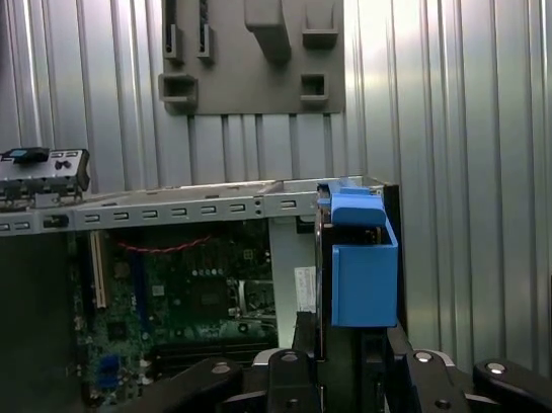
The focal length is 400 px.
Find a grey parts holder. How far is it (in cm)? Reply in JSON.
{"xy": [253, 30], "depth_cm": 33.5}
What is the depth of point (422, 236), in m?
0.48
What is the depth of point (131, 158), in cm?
47.0
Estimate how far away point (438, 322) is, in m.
0.48
